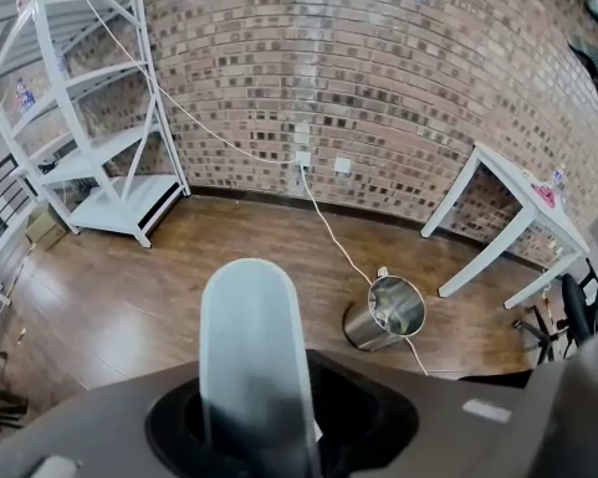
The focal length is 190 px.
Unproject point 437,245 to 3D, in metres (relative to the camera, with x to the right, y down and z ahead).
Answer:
(1.047, 0.024, 1.284)

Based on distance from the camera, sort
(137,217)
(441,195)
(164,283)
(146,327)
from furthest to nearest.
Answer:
1. (441,195)
2. (137,217)
3. (164,283)
4. (146,327)

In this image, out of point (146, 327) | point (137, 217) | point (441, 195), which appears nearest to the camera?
point (146, 327)

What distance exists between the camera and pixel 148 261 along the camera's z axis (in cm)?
93.0

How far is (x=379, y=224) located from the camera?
4.457ft

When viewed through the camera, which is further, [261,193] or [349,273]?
[261,193]

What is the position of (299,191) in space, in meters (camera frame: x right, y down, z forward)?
(0.002, -0.327, 1.298)

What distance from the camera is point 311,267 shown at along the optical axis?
103.3 cm

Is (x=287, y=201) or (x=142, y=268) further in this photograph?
(x=287, y=201)

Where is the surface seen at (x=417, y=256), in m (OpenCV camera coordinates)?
(0.803, 0.102, 1.183)

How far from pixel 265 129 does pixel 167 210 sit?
0.909 meters

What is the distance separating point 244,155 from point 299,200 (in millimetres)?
473

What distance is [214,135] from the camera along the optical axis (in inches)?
41.55

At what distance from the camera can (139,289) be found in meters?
0.798

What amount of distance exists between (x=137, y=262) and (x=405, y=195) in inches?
69.82

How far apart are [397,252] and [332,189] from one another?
0.594 meters

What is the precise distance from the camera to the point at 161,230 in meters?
1.107

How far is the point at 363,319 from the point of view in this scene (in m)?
0.660

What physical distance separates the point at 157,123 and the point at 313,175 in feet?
3.527

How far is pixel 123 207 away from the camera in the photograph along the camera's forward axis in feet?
2.582

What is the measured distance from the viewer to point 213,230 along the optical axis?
3.770ft

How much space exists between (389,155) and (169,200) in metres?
1.466

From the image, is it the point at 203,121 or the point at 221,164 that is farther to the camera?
the point at 221,164
